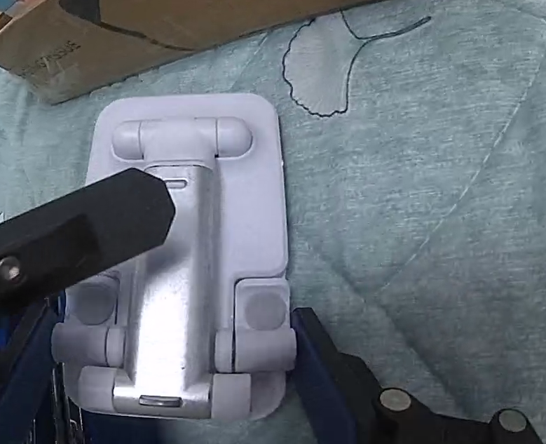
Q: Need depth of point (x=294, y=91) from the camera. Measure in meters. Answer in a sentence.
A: From the viewpoint of this photo, point (x=294, y=91) is 0.146 meters away.
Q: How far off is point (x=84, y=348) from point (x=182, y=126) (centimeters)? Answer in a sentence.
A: Between point (x=182, y=126) and point (x=84, y=348), the distance is 7.9 centimeters.
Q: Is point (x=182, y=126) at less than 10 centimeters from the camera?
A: No
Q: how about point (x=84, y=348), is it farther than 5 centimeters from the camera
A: Yes
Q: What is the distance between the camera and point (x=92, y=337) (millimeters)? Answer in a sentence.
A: In camera coordinates, point (x=92, y=337) has a depth of 115 millimeters.
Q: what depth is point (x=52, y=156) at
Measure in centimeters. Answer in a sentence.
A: Looking through the camera, point (x=52, y=156) is about 22.9 centimeters away.
